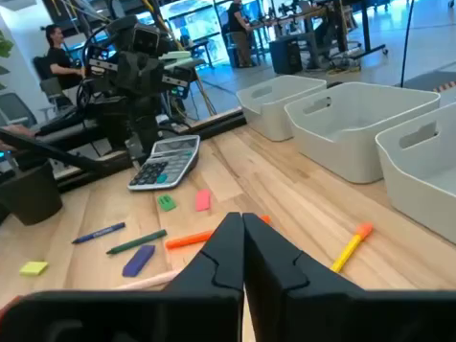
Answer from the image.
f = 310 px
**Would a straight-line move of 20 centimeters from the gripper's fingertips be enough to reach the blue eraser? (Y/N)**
N.

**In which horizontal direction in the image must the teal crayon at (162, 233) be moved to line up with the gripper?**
right

